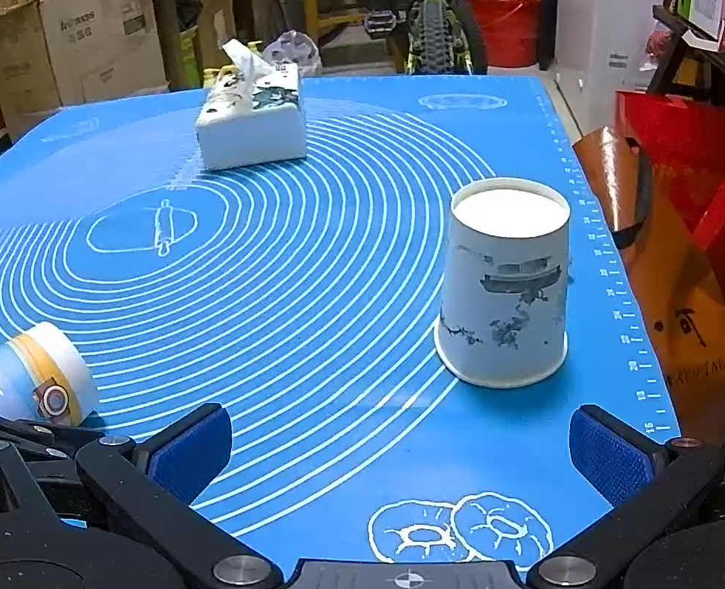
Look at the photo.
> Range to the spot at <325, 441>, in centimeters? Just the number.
23.9
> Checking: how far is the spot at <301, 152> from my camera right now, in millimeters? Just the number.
463
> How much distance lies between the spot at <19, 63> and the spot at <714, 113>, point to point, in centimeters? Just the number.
147.3
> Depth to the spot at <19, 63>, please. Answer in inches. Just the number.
38.9
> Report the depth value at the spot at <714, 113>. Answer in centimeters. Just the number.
86.9
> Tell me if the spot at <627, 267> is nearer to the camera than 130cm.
Yes
